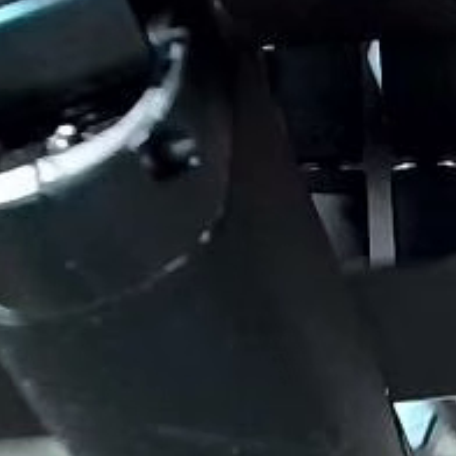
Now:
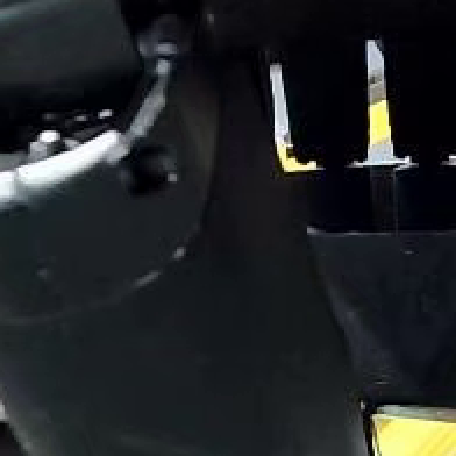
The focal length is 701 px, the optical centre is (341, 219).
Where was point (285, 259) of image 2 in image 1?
on the gripper
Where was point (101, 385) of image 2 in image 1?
on the gripper
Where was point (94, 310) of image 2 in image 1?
on the gripper
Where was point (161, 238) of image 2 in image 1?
on the gripper
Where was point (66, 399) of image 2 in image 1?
on the gripper
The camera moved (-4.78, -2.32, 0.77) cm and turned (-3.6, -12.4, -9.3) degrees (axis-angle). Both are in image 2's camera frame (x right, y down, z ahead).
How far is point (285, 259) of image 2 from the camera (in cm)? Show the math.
Match in image 1: it moves with the camera, so can't triangulate
Estimated depth ~ 6.8 cm
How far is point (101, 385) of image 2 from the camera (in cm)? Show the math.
Match in image 1: it moves with the camera, so can't triangulate
Estimated depth ~ 6.5 cm
